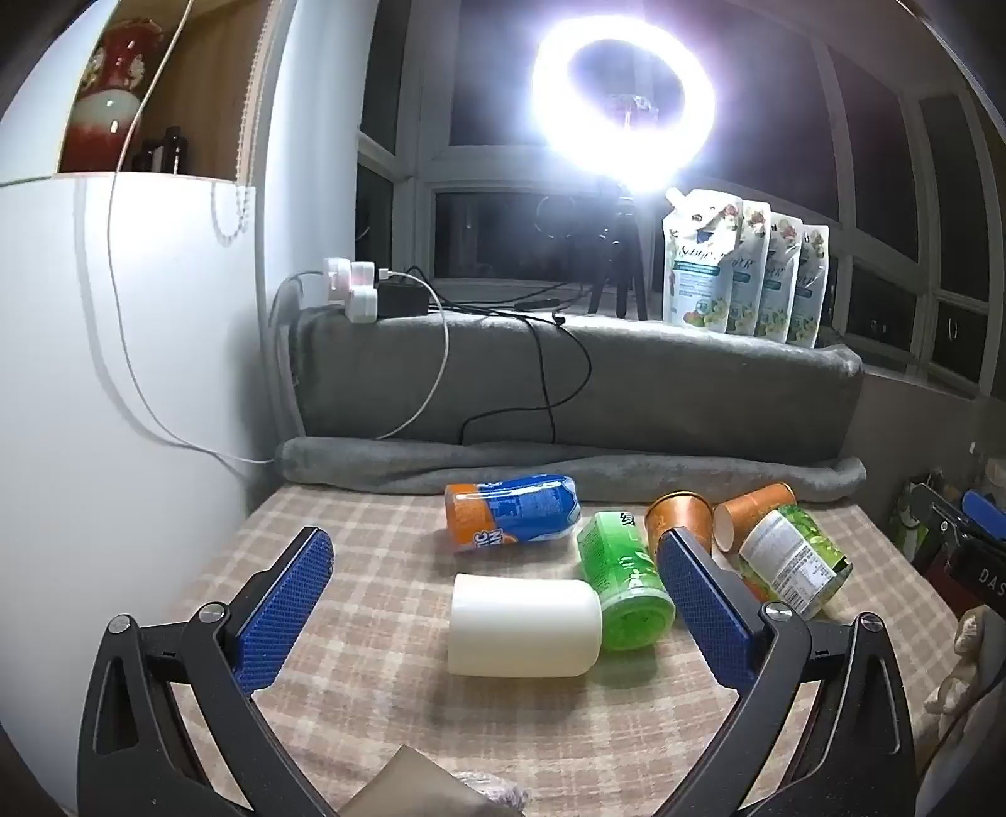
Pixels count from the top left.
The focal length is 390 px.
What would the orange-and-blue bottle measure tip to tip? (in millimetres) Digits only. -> 125
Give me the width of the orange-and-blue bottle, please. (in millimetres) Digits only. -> 61
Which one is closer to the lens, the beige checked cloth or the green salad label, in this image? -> beige checked cloth
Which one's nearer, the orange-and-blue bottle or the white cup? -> white cup
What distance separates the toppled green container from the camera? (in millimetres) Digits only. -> 247
